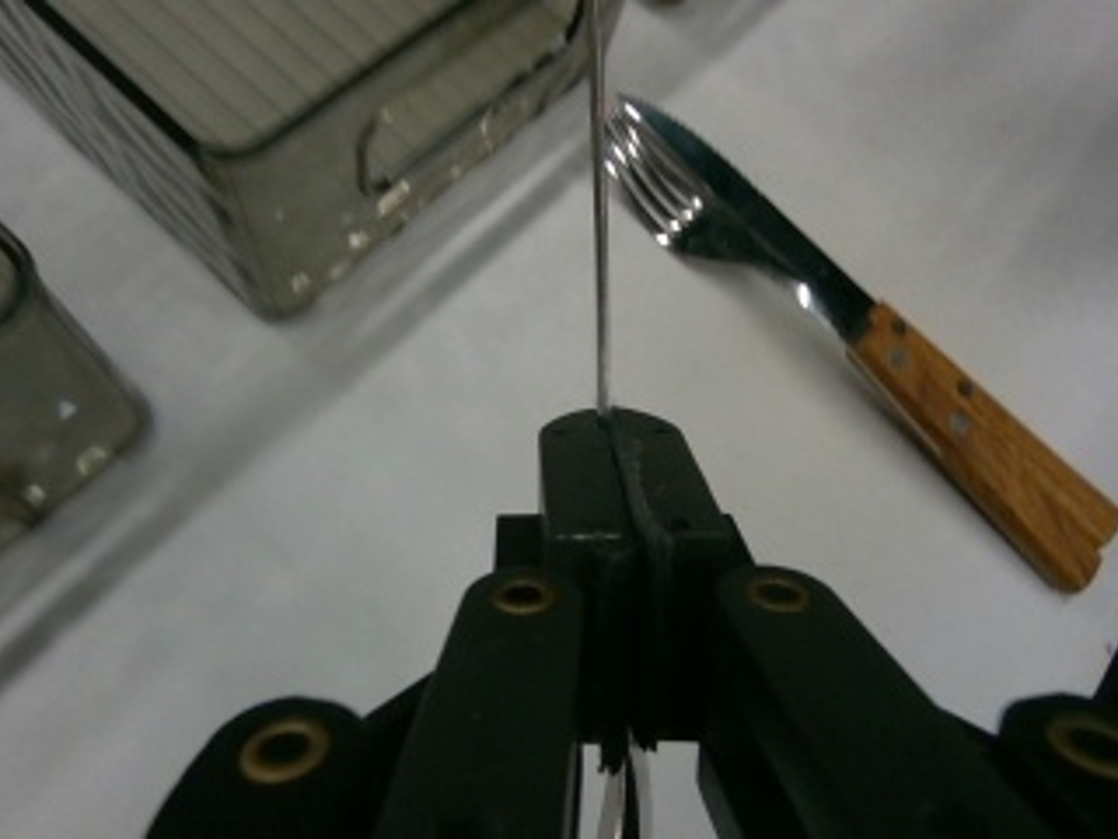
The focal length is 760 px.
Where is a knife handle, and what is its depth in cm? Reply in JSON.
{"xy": [1053, 515], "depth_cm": 22.1}
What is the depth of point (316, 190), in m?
0.171
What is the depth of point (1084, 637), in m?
0.224
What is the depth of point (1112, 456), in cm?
24.7
